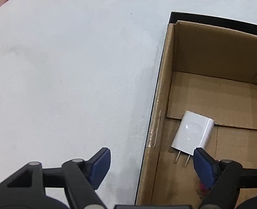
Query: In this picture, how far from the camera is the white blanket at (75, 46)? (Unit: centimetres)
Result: 32.4
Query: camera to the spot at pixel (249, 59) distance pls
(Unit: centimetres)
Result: 19.4
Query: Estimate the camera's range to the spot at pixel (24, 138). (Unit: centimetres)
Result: 27.4
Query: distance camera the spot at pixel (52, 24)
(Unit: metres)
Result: 0.362
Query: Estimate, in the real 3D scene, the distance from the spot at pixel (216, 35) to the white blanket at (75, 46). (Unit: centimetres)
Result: 23.4
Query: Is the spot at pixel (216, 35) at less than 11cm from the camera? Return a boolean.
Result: false
